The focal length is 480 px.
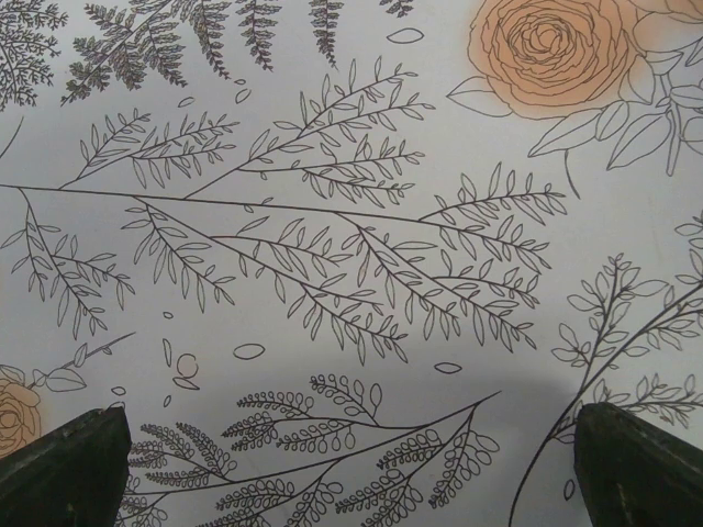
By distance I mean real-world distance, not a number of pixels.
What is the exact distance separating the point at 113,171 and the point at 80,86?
0.032 meters

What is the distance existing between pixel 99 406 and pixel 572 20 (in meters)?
0.153

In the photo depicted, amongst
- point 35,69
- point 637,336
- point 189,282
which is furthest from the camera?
point 35,69

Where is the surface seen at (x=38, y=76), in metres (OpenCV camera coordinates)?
(-0.096, -0.058, 0.143)

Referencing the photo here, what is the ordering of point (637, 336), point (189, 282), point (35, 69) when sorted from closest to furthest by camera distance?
point (637, 336)
point (189, 282)
point (35, 69)

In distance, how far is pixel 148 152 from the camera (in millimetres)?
131

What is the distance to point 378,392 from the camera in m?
0.108

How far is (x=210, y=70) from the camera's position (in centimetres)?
13.2

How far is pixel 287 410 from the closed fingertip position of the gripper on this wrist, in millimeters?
21

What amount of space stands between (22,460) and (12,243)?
0.087m

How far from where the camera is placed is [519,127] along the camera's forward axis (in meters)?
0.114

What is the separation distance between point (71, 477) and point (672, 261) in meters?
0.123

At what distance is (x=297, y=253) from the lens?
0.386 feet

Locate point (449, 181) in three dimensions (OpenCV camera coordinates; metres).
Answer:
(0.024, -0.020, 0.115)

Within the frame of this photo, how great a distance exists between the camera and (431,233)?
0.113m

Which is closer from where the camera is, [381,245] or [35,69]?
[381,245]

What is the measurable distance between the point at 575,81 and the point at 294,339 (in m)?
0.091

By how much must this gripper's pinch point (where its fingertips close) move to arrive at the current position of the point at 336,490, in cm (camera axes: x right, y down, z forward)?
(-0.3, 1.6, 1.1)

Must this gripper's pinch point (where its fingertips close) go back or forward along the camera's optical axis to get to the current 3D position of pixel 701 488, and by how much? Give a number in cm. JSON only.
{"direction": "back", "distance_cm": 3.3}

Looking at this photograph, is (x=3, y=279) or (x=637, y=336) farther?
(x=3, y=279)

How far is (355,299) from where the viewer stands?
11.3 cm

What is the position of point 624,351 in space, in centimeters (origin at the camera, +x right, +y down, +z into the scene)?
(5.8, 1.9, 10.1)

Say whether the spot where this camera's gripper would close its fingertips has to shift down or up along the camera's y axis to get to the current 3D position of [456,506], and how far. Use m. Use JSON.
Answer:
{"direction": "down", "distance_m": 0.017}

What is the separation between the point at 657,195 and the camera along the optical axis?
10.6 cm

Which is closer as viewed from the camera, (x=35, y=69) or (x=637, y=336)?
(x=637, y=336)

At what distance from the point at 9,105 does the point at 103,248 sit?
6.1cm

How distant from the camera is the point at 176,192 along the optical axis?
0.416 ft
